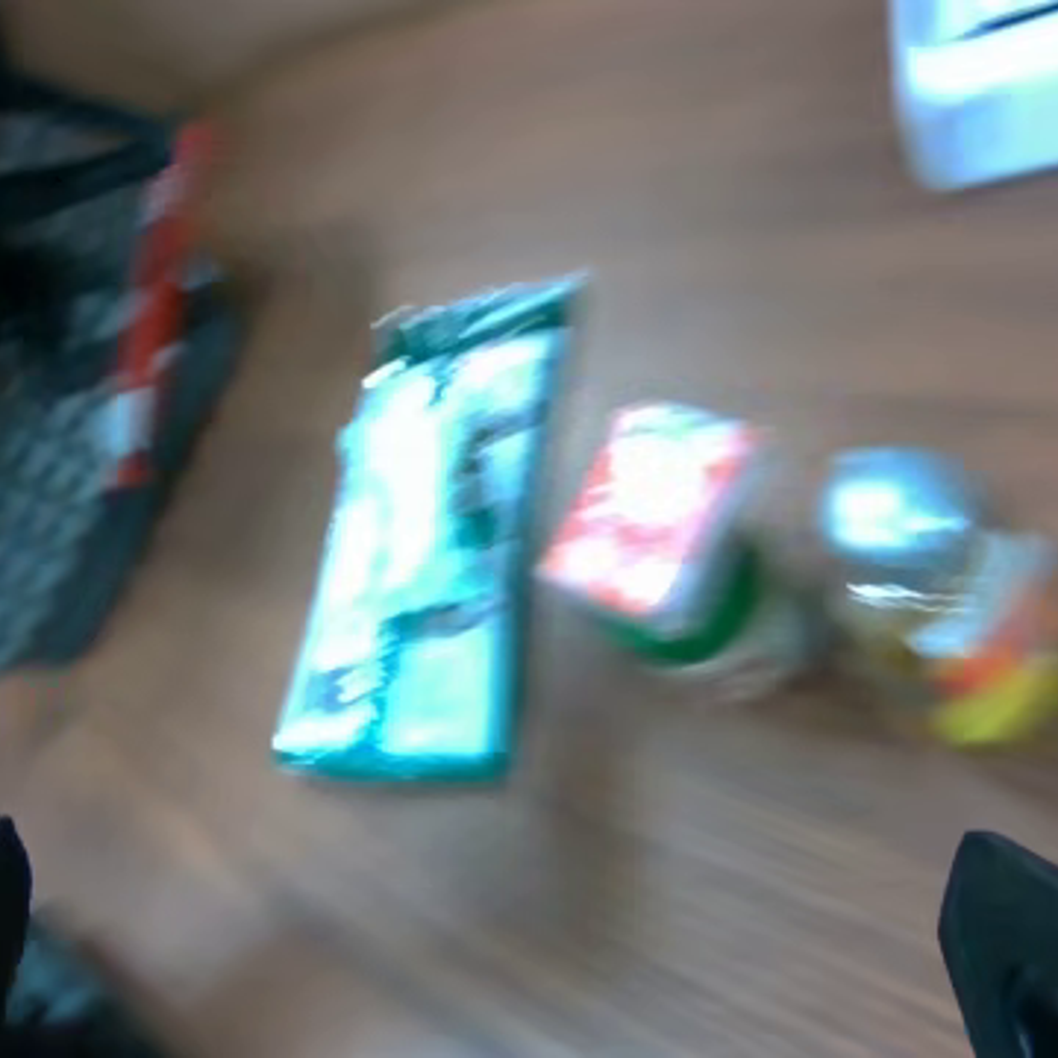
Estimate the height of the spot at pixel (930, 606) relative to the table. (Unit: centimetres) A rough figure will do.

14

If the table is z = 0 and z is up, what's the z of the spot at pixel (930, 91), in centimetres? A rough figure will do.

5

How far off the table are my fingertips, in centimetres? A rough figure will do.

30

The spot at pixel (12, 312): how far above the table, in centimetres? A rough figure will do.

24

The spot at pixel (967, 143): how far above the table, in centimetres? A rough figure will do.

3

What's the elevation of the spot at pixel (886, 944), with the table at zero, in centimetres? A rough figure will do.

0

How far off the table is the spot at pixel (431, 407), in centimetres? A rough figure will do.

2

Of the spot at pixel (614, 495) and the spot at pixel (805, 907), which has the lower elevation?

spot at pixel (805, 907)

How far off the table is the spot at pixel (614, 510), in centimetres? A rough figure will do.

11

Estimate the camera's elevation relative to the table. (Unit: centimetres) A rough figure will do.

38

